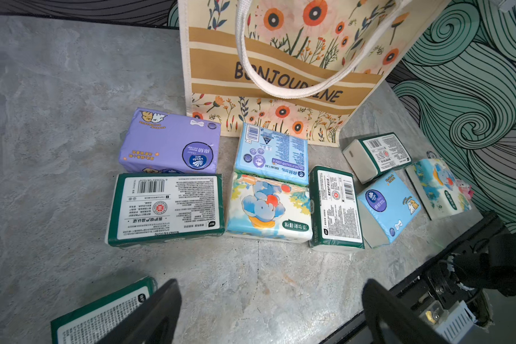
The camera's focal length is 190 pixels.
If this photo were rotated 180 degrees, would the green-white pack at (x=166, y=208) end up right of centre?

yes

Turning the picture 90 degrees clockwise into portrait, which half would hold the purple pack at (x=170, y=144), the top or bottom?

top

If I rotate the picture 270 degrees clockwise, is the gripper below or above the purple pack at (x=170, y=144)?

above

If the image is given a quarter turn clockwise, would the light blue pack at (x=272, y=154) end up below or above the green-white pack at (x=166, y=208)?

below

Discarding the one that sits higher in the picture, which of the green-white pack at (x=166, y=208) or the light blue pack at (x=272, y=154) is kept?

the green-white pack

